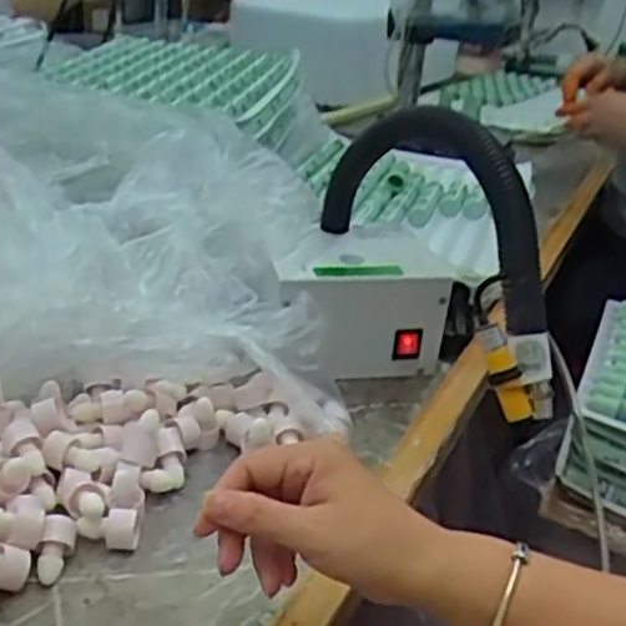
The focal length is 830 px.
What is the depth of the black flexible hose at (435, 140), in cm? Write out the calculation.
Edge pixels: (326, 191), (545, 313)
Physical size ≈ 20.0 cm
Apparent size = √((545 − 326)² + (313 − 191)²) = 251 px
Depth = focal length × physical size / apparent size = 830 × 20.0 / 251 = 66.1 cm
